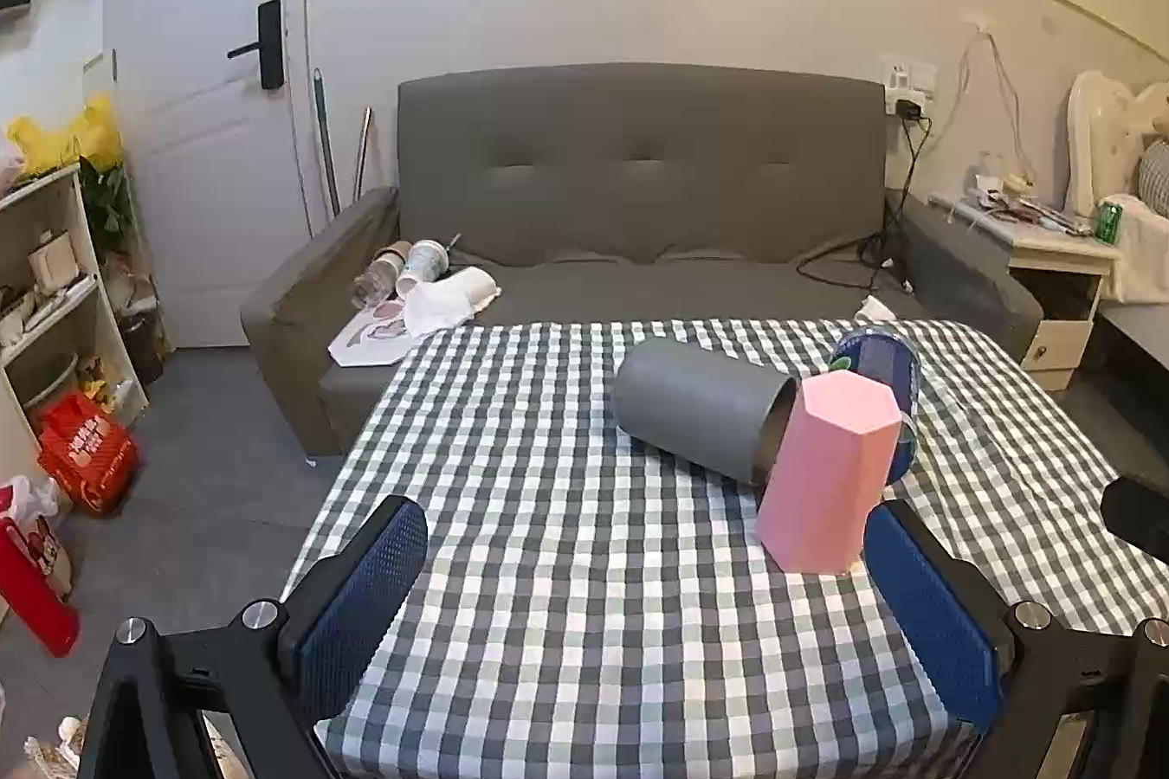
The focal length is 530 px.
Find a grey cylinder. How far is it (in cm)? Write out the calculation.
Position in the image: (709, 408)
Edge pixels: (681, 458), (716, 352)
Size in pixels = √((716 - 681)² + (458 - 352)²) = 112 px
True size ≈ 6.6 cm
Distance from the camera = focal length × true size / size in pixels = 530 × 6.6 / 112 = 31.2 cm
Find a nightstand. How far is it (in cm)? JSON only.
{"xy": [1061, 267], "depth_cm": 101.5}
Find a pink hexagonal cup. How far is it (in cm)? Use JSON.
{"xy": [839, 439], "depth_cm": 22.1}
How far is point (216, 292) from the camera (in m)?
1.322
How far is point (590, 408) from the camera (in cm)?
38.6
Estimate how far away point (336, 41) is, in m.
1.011
